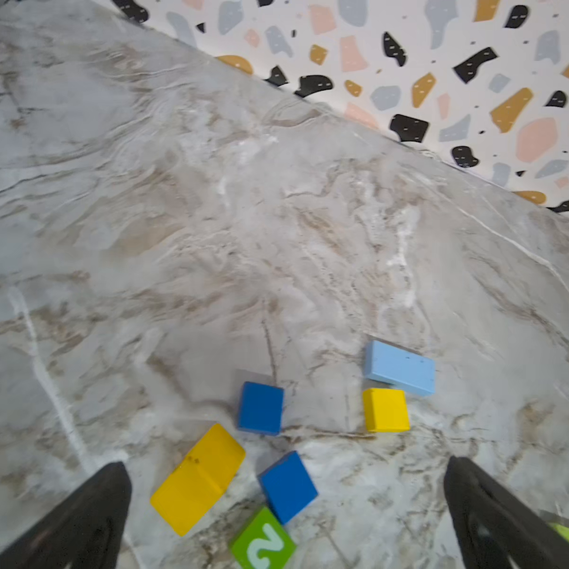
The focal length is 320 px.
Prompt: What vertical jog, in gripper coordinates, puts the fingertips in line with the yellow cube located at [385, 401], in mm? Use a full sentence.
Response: The TCP, moving up or down in the end effector's frame to center on the yellow cube located at [385, 401], needs to go 97 millimeters down.

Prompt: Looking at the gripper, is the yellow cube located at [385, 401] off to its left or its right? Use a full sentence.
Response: Relative to the gripper, the yellow cube located at [385, 401] is on the right.

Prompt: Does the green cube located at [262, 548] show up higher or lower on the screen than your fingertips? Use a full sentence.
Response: In the image, the green cube located at [262, 548] appears lower than the fingertips.

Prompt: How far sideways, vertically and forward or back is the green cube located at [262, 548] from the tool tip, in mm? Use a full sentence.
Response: The hand-frame displacement from the fingertips to the green cube located at [262, 548] is 15 millimeters left, 123 millimeters down and 49 millimeters forward.

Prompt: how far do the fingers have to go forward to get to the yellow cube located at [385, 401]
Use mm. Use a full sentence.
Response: The along-axis distance from the fingertips to the yellow cube located at [385, 401] works out to 134 millimeters.

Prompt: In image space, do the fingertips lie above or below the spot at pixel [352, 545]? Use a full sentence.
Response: The fingertips appear above the spot at pixel [352, 545] in the image.

